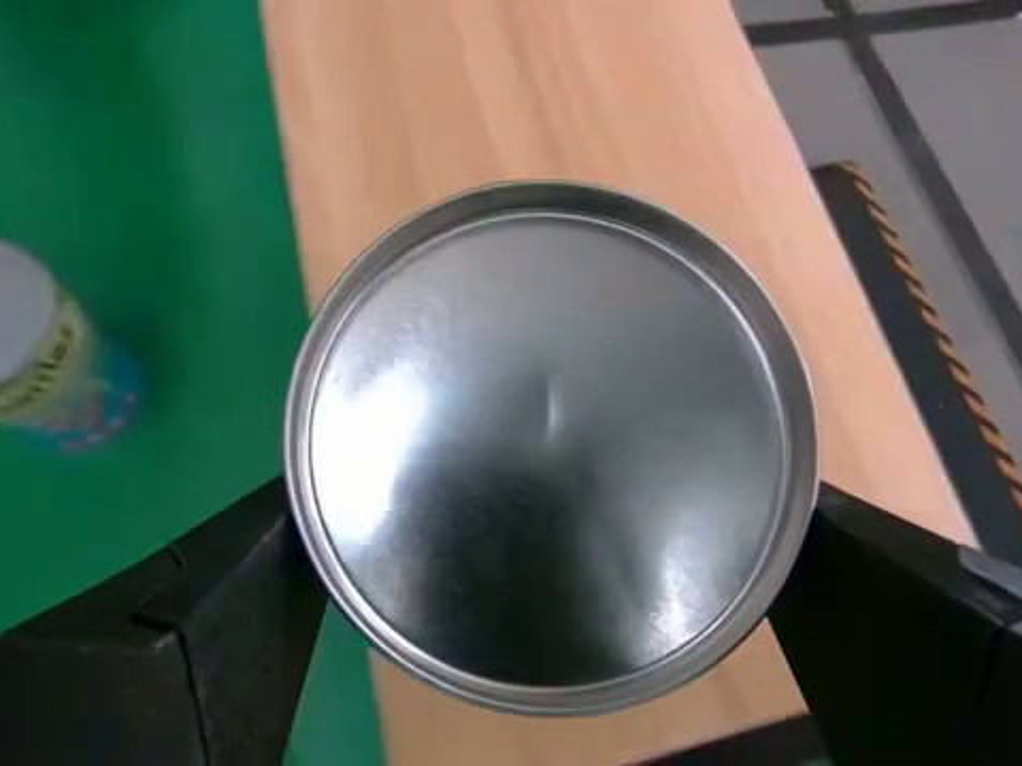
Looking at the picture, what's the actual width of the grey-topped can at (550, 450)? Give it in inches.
2.4 inches

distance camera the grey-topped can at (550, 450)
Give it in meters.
0.078 meters

